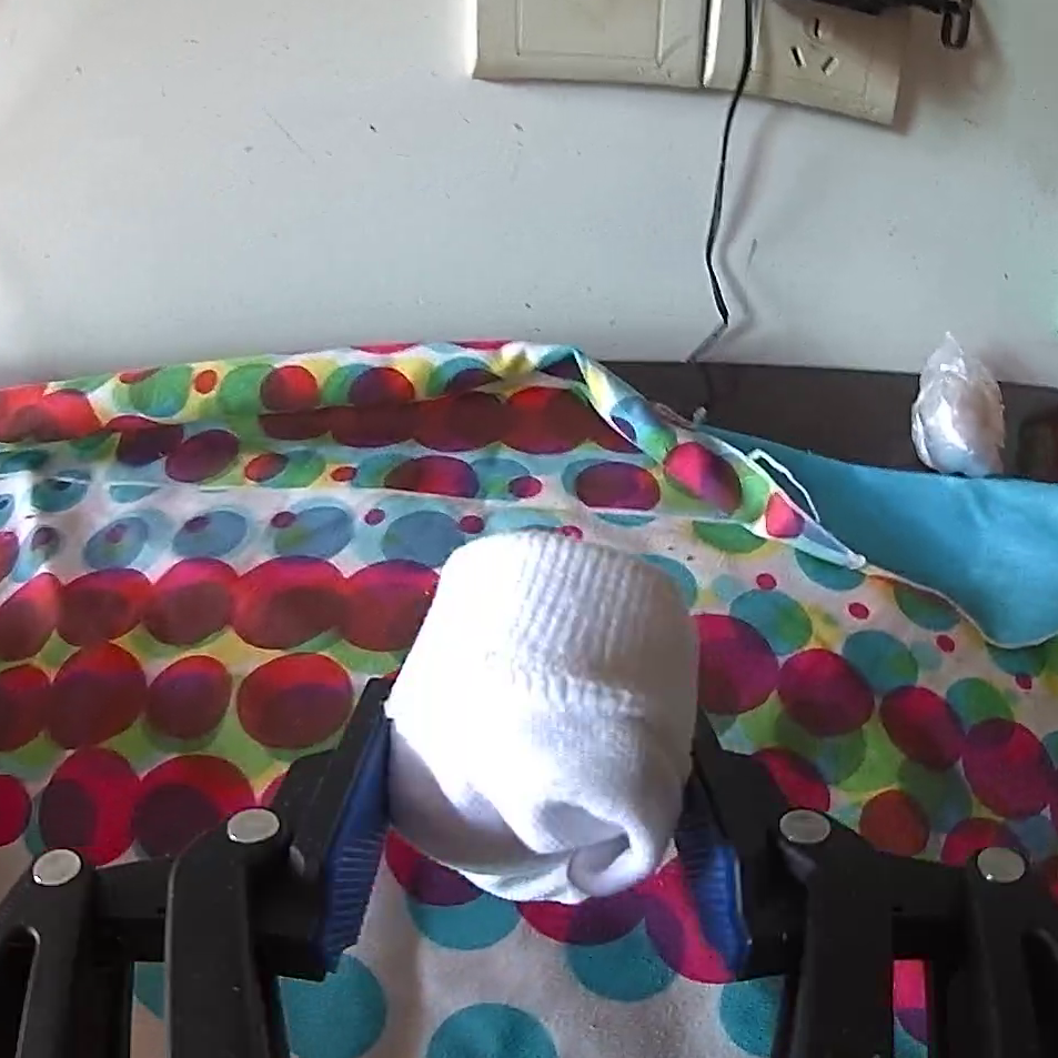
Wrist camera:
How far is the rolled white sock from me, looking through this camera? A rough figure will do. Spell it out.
eight centimetres
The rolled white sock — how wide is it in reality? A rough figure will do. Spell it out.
four centimetres
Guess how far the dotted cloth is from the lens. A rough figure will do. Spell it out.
seventeen centimetres
